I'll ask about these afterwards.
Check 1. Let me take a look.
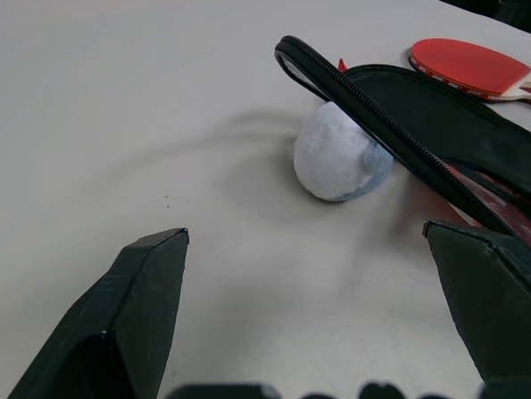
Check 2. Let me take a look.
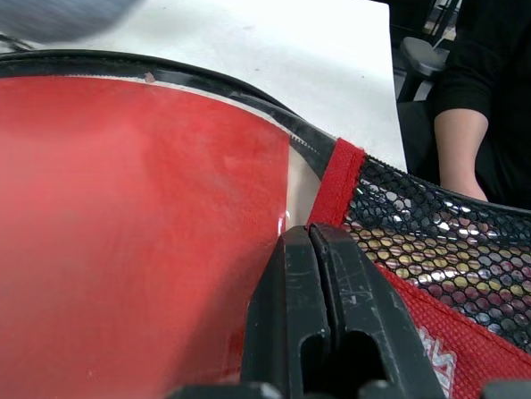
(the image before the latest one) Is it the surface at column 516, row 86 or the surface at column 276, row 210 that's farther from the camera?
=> The surface at column 516, row 86.
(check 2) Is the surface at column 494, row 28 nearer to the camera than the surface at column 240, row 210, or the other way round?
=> The surface at column 240, row 210.
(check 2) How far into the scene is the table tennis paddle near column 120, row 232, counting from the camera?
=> 4.0 in.
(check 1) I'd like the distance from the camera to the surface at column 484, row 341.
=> 3.0 in.
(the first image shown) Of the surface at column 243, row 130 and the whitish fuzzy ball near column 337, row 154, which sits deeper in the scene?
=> The surface at column 243, row 130.
